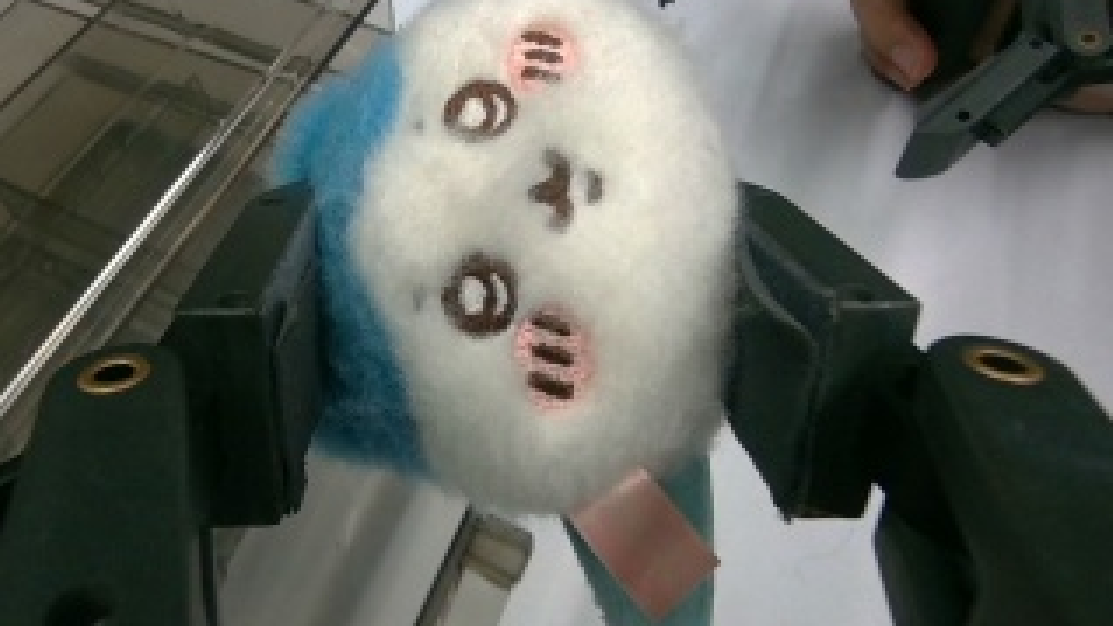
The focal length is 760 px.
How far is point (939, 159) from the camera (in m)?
0.188
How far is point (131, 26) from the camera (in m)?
0.232
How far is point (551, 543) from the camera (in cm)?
21.6
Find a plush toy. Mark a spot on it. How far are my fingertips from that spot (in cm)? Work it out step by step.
Where the fingertips would meet: pixel (488, 229), depth ≈ 10.8 cm
Plush toy: pixel (509, 159), depth ≈ 7.3 cm
Forward = object depth - fingertip depth = 7.3 - 10.8 = -3.5 cm
Right of the fingertips ≈ 0.1 cm
Down from the fingertips ≈ -0.5 cm
Distance = √(forward² + right² + down²) = √((-3.5)² + 0.1² + (-0.5)²) = 3.5 cm
